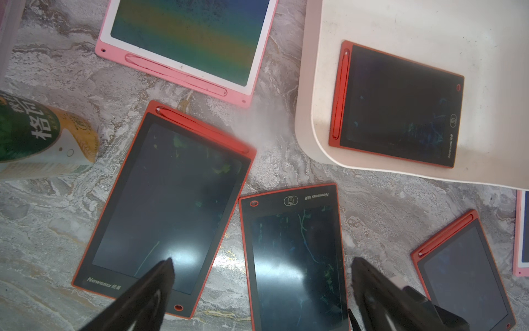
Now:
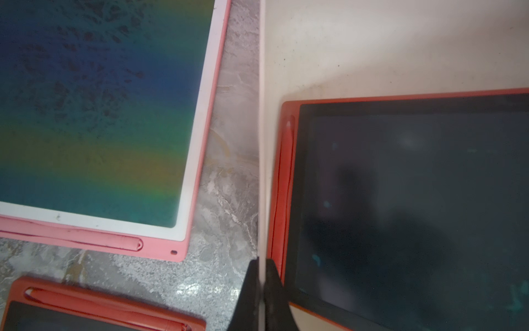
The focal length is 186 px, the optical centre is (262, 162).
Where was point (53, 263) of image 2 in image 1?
[172, 97]
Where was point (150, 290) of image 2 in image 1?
[226, 124]
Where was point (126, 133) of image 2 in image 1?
[224, 27]
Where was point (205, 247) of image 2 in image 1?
[260, 104]
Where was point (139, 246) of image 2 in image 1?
[225, 93]
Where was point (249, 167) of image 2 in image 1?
[289, 62]
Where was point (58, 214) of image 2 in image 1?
[181, 65]
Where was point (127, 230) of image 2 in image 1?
[219, 83]
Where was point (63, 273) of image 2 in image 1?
[176, 104]
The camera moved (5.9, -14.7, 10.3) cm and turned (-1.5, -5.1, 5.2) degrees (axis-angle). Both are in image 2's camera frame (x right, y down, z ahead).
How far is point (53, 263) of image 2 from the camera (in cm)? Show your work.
Match in image 1: (172, 97)
Lens distortion: small, but non-square pixels can throw off triangulation
Estimated depth ≈ 14.1 cm
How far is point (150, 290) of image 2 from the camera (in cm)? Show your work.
Match in image 1: (226, 124)
Lens distortion: small, but non-square pixels can throw off triangulation
Estimated depth ≈ 14.9 cm
